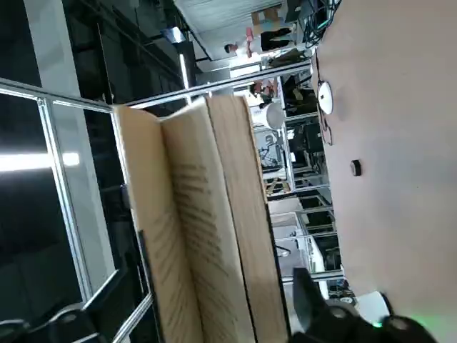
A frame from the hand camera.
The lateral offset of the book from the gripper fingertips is 0.011 m to the left.
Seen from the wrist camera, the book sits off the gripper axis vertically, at 0.037 m up.
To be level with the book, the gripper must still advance 0.017 m.
